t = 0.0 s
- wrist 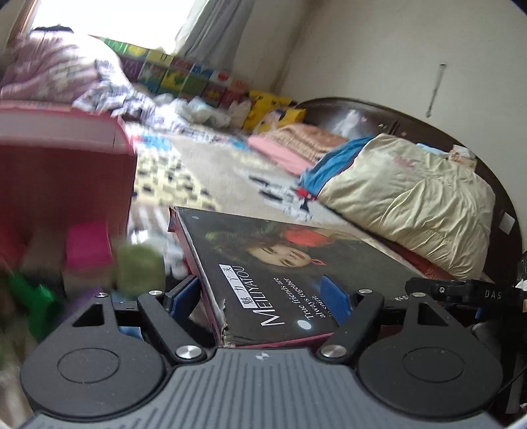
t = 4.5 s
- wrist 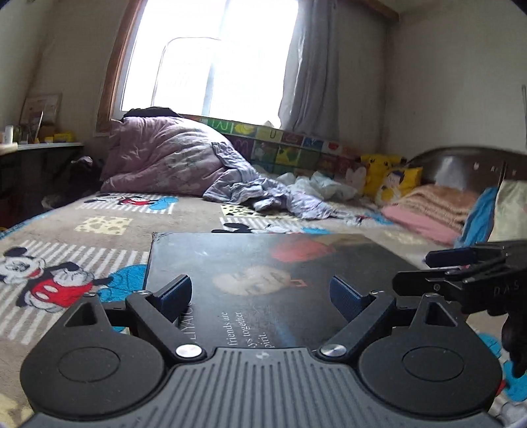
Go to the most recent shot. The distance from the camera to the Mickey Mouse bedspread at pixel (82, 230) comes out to 478 millimeters.
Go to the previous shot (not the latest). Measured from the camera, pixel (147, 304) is 83 millimeters away.
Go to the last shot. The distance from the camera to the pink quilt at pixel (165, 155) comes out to 1037 millimeters.
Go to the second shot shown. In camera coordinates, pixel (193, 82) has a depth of 1489 millimeters.
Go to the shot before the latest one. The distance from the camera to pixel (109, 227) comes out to 215 millimeters.
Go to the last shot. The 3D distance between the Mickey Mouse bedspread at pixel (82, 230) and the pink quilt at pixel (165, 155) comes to 644 millimeters.
